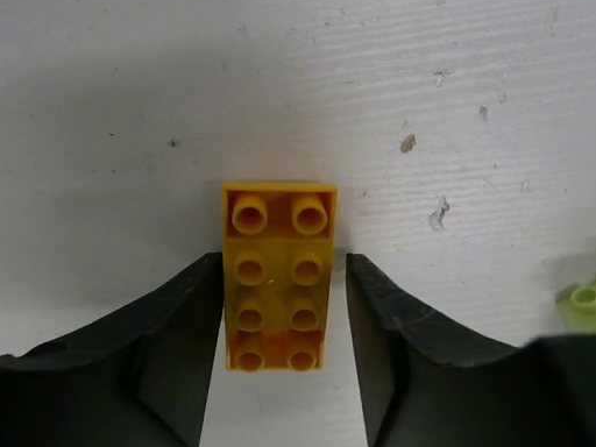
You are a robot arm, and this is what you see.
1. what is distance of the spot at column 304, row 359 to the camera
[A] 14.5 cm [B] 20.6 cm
A
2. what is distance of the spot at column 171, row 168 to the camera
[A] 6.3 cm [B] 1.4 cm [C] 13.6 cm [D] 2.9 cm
C
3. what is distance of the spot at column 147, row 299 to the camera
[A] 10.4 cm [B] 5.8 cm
A
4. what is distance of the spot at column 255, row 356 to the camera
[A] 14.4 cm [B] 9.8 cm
A
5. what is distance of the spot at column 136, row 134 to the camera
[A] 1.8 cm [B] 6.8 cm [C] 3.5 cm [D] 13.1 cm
D
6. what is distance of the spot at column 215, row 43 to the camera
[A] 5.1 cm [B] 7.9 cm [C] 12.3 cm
C
